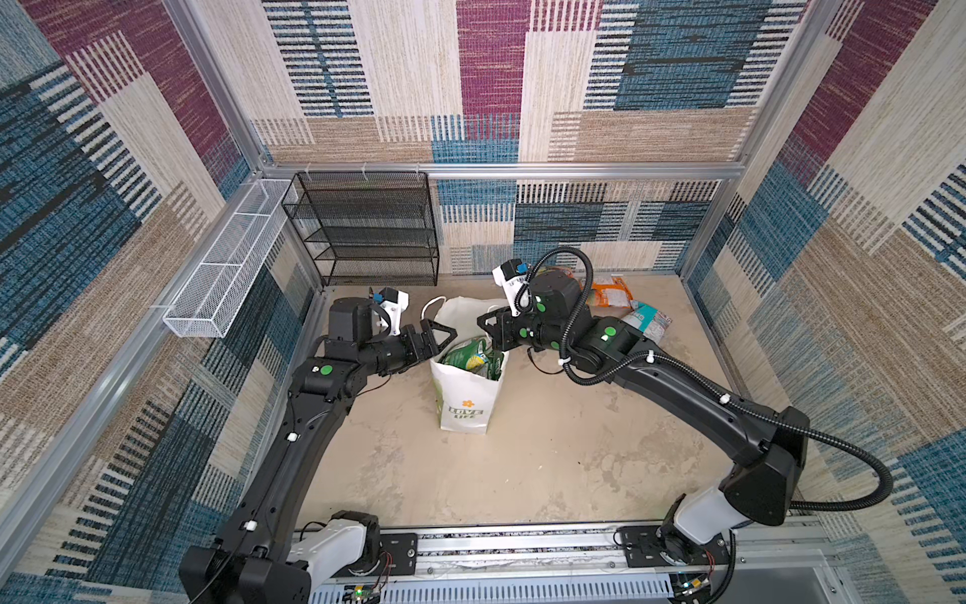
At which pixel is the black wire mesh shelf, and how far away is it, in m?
(364, 228), 1.129 m
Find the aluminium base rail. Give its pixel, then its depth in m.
(579, 563), 0.741 m
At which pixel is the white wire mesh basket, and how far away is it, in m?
(208, 305), 0.711 m
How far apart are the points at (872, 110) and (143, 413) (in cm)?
133.1
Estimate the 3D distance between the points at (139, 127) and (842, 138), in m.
1.240
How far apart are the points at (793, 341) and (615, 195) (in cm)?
55.8
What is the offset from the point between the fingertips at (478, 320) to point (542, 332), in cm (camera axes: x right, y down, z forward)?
10.3, 1.6, -12.6
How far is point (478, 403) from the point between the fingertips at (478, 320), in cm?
18.0
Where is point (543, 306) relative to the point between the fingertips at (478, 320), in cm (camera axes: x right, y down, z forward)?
9.8, -2.3, -17.2
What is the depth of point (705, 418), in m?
0.464
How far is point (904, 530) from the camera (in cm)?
62.4
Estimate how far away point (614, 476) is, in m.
0.846
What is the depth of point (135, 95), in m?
0.621
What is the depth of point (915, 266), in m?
0.595
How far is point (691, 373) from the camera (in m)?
0.481
